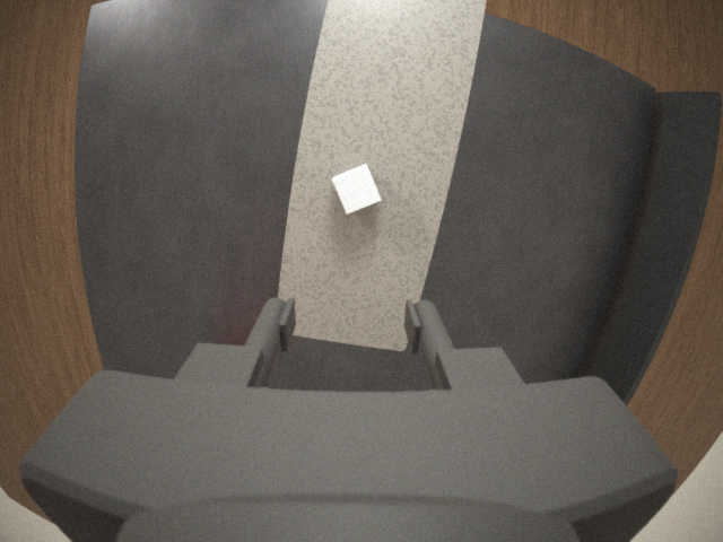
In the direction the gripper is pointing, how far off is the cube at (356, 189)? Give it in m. ~0.287 m
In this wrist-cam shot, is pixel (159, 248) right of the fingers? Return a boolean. False
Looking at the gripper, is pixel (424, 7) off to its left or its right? Right
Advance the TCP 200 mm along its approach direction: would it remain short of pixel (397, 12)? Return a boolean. True
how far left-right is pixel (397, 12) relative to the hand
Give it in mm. 57 mm to the right
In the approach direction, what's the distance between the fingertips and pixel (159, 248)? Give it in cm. ~33.0 cm
